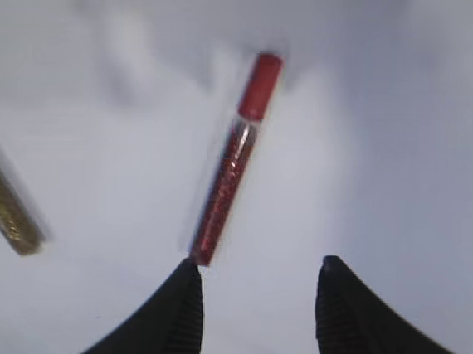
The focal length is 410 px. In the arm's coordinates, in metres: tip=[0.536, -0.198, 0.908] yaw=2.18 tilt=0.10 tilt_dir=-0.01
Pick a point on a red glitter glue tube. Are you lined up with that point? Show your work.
Red glitter glue tube: pixel (240, 141)
Spot straight below the gripper: (265, 130)
Offset right in the image ≈ -0.013 m
Offset up in the image ≈ -0.002 m
Image right, in the arm's axes = (cos(yaw), sin(yaw)) = (cos(2.18), sin(2.18)) = (-0.572, 0.820)
Image up, in the arm's axes = (-sin(yaw), cos(yaw)) = (-0.820, -0.572)
Move = offset right × image right + offset up × image up = -0.013 × (-0.572, 0.820) + (-0.002) × (-0.820, -0.572) = (0.009, -0.010) m
Goal = tip + move = (0.536, -0.198) + (0.009, -0.010) = (0.545, -0.208) m
Length of the move = √(0.009² + (-0.010)²) = 0.013 m
Lined up (within 0.02 m)? 0.013 < 0.02, so yes
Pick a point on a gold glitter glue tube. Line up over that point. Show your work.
Gold glitter glue tube: pixel (13, 221)
Spot straight below the gripper: (265, 130)
Offset right in the image ≈ -0.140 m
Offset up in the image ≈ -0.051 m
Image right, in the arm's axes = (cos(yaw), sin(yaw)) = (cos(2.18), sin(2.18)) = (-0.572, 0.820)
Image up, in the arm's axes = (-sin(yaw), cos(yaw)) = (-0.820, -0.572)
Move = offset right × image right + offset up × image up = -0.140 × (-0.572, 0.820) + (-0.051) × (-0.820, -0.572) = (0.122, -0.086) m
Goal = tip + move = (0.536, -0.198) + (0.122, -0.086) = (0.658, -0.284) m
Length of the move = √(0.122² + (-0.086)²) = 0.149 m
Already lined up (within 0.02 m)? 0.149 ≥ 0.02, so no
